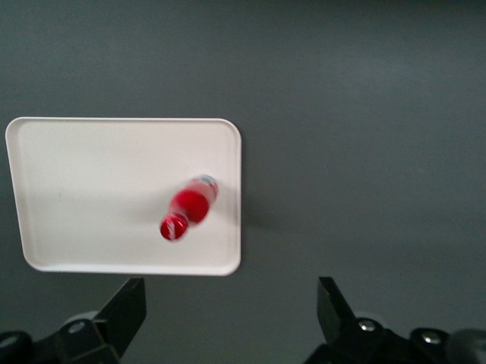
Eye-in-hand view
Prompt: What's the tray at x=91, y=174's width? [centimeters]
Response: 27.3 cm.

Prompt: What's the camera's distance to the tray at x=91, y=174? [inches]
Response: 19.3 in.

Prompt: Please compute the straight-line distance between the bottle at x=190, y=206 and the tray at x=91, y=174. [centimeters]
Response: 23.8 cm.

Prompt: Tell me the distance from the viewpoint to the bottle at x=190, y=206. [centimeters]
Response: 35.9 cm.

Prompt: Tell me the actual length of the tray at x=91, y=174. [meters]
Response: 0.390 m.

